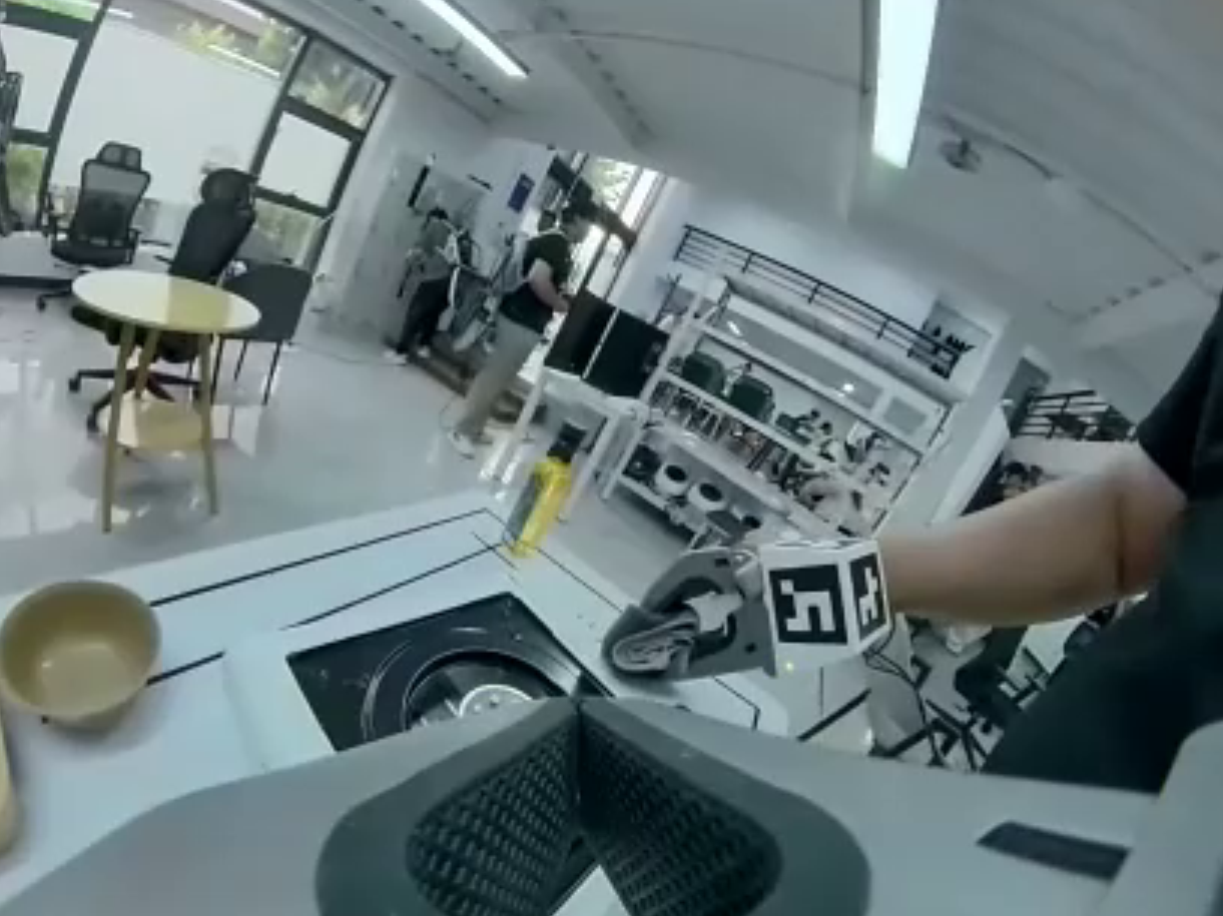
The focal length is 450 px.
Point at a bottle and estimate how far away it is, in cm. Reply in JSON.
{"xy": [533, 512], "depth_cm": 62.9}
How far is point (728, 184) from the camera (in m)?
3.549
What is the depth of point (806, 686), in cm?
239.5
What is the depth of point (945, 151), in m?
1.464
